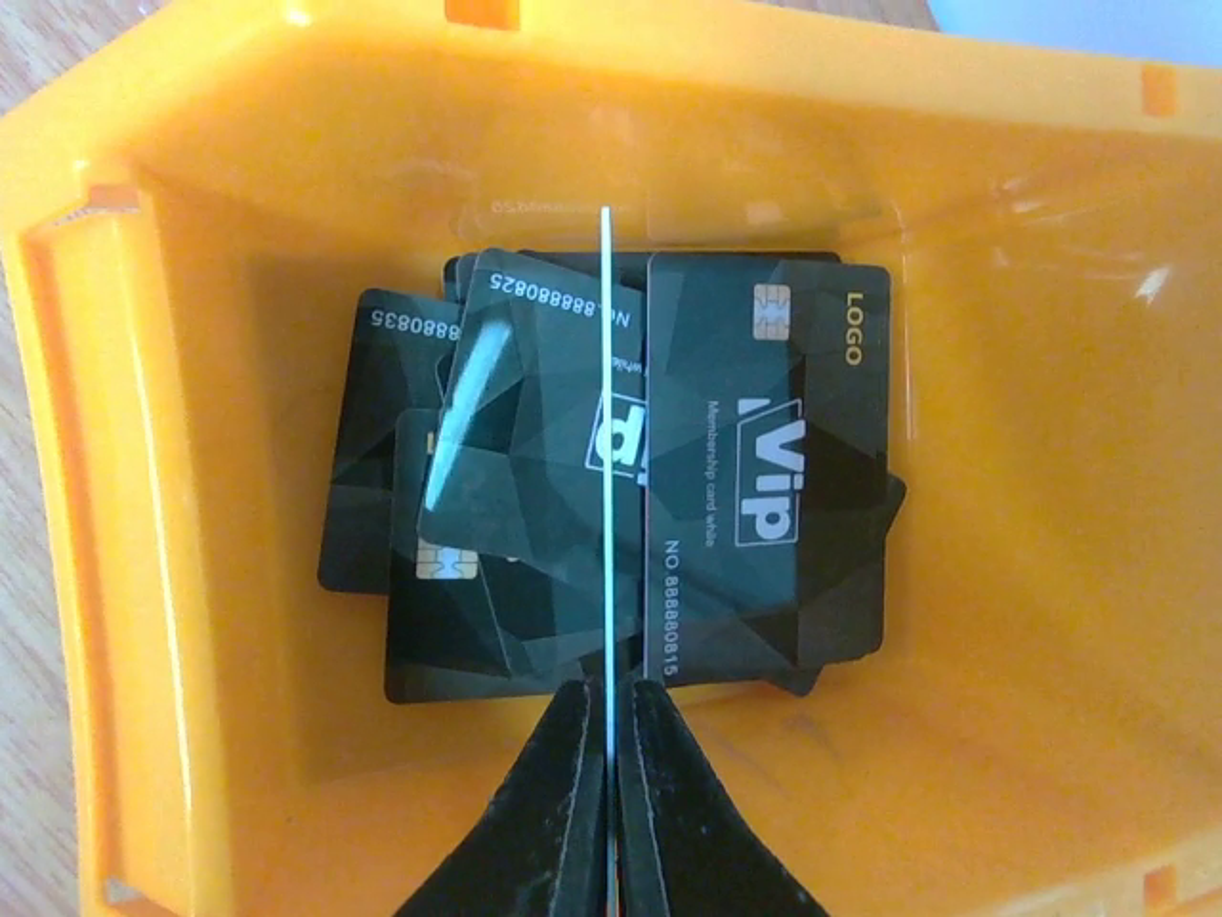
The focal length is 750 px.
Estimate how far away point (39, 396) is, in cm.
9.6
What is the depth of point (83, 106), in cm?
7.9
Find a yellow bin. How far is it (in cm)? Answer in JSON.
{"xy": [256, 161], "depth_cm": 9.0}
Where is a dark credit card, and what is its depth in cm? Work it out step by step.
Pixel: (405, 333)
Opposite edges: (362, 591), (411, 297)
Span in pixels = √((411 - 362)² + (591 - 297)²) = 298 px
Actual span ≈ 5.2 cm
Depth = focal length · actual span / span in pixels = 750 · 5.2 / 298 = 13.1 cm
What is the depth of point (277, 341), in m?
0.12
